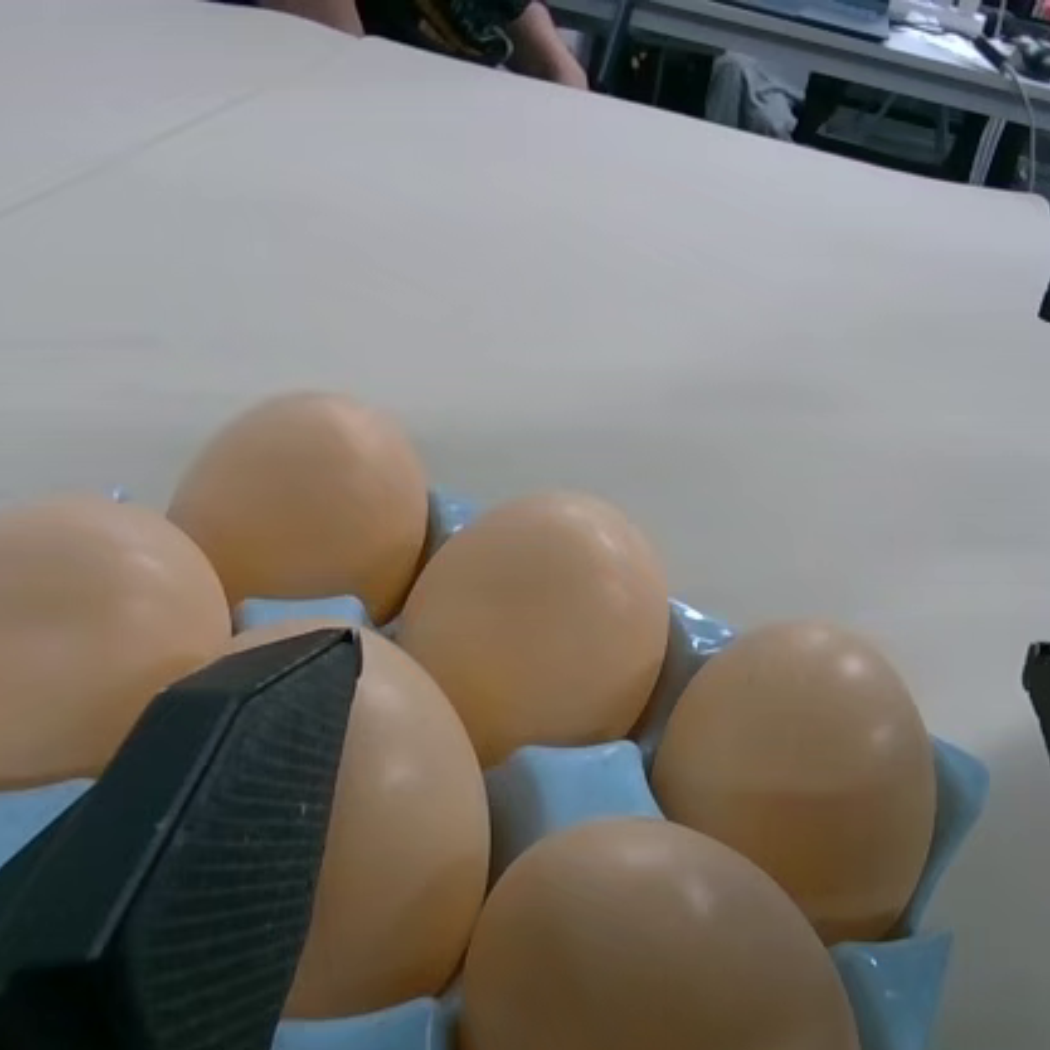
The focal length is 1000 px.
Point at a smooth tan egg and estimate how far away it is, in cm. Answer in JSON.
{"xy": [658, 1031], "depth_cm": 8.5}
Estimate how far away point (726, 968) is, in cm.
8.9
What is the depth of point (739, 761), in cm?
12.9
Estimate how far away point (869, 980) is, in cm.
11.2
